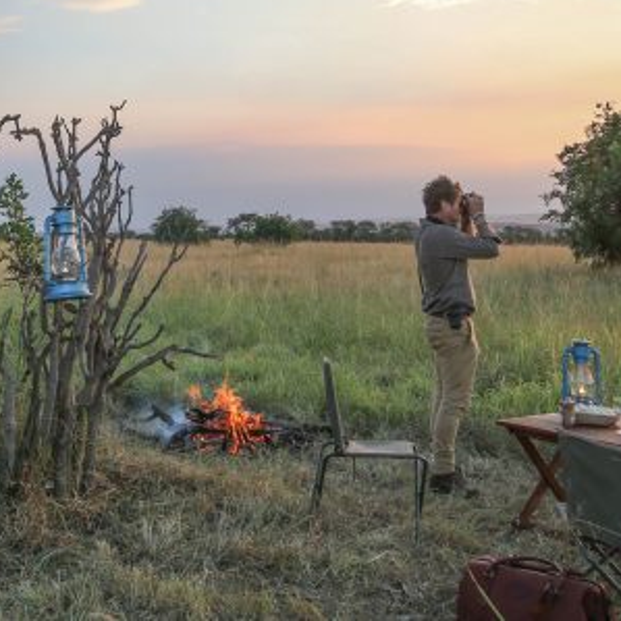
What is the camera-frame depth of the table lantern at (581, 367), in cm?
623.0
